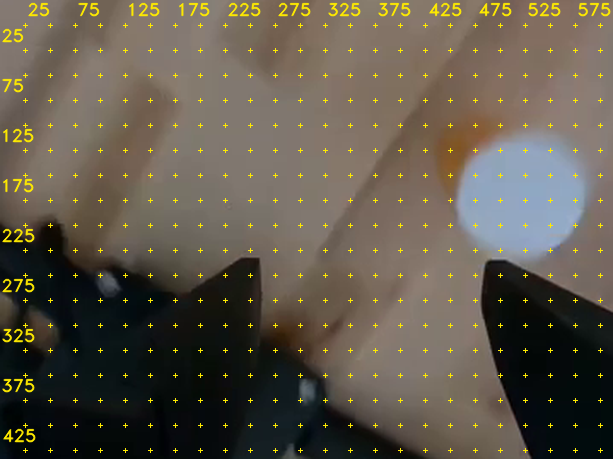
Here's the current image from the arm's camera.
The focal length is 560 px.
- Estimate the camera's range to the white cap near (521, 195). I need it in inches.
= 7.7
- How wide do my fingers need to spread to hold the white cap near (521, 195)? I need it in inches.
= 1.8
